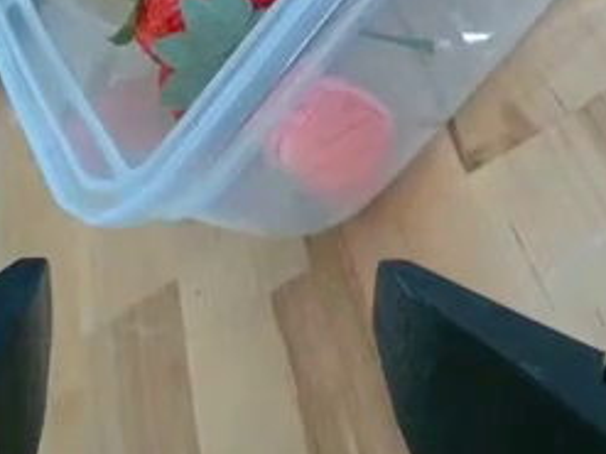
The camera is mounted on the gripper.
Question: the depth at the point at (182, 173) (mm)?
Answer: ~141 millimeters

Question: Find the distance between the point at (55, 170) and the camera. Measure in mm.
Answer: ~160 millimeters

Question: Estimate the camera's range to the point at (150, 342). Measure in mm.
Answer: ~231 millimeters

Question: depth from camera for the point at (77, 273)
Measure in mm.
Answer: ~268 millimeters

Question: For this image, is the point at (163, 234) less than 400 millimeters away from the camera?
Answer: yep

